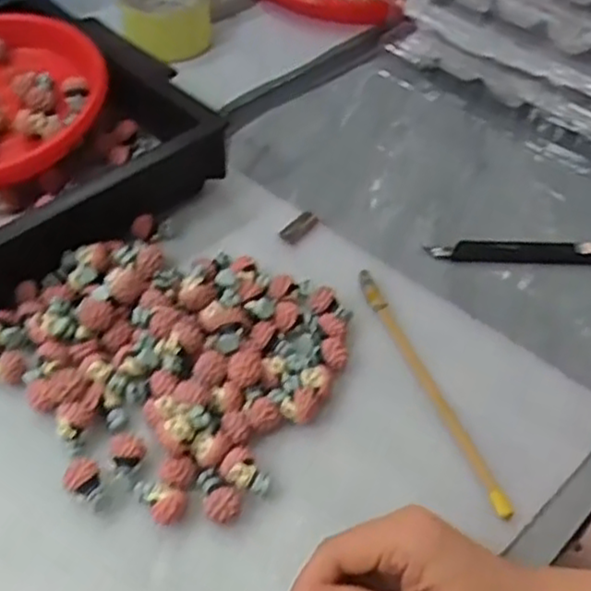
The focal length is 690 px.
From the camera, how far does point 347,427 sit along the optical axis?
1.350 ft

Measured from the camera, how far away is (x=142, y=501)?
1.208 feet

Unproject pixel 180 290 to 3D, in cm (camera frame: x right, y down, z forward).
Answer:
(-7.4, -0.3, 44.9)

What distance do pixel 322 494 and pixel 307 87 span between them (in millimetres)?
407

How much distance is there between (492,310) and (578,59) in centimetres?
22.7

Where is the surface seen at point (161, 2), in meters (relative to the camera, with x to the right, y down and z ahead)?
(-0.138, -0.301, 0.719)

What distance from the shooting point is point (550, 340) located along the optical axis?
44.8cm

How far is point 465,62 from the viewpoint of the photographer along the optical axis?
0.610 m

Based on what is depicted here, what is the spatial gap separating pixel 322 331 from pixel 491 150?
10.13 inches

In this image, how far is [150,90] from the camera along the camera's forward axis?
540 mm

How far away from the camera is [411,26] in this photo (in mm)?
621

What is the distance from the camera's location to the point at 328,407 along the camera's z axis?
1.375 ft

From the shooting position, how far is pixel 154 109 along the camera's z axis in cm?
55.1

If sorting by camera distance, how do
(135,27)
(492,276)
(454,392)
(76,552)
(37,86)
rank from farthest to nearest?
1. (135,27)
2. (37,86)
3. (492,276)
4. (454,392)
5. (76,552)

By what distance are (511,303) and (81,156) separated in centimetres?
35.3

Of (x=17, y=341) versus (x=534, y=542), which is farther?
(x=17, y=341)

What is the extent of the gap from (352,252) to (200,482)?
0.208m

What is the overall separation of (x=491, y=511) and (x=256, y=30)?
525 mm

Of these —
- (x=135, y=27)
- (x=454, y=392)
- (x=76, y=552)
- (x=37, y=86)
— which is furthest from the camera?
(x=135, y=27)

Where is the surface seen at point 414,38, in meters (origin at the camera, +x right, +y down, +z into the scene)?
(0.107, -0.232, 0.630)

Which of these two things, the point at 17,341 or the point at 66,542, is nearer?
the point at 66,542

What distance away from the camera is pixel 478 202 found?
540mm

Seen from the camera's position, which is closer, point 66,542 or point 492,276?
point 66,542
